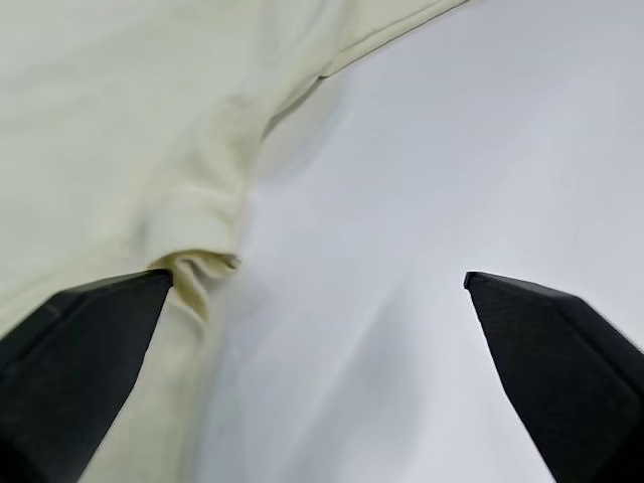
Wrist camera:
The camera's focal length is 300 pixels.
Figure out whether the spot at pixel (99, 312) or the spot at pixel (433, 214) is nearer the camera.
spot at pixel (99, 312)
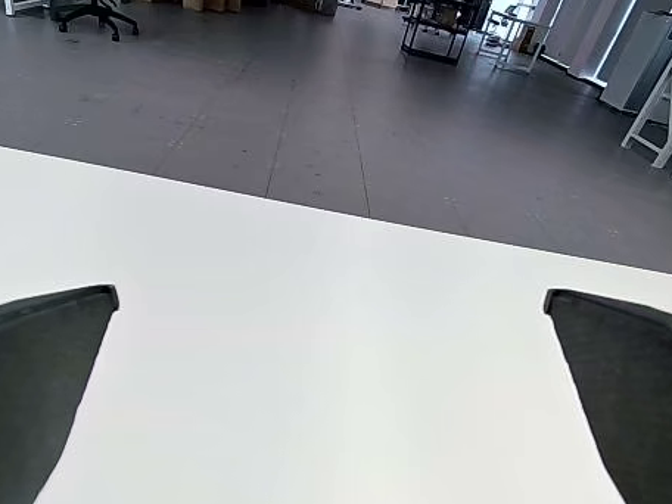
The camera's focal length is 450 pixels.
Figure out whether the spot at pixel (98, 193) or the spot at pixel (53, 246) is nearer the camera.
spot at pixel (53, 246)
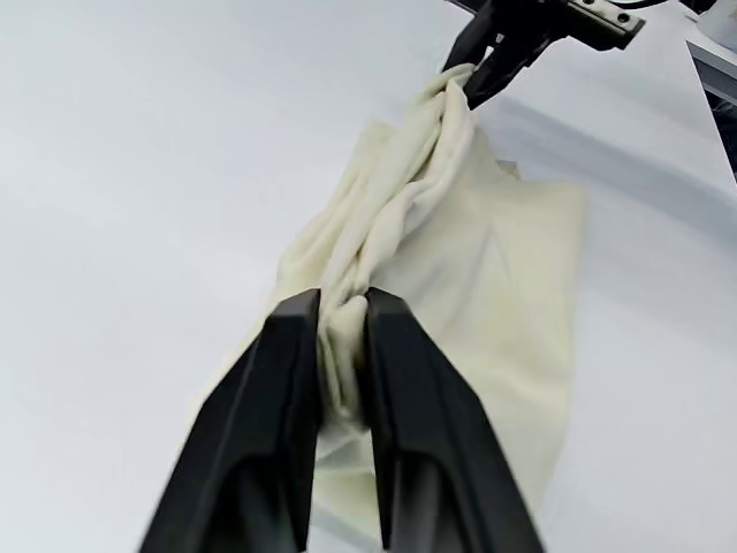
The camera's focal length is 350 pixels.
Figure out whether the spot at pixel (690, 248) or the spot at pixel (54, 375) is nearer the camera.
spot at pixel (54, 375)
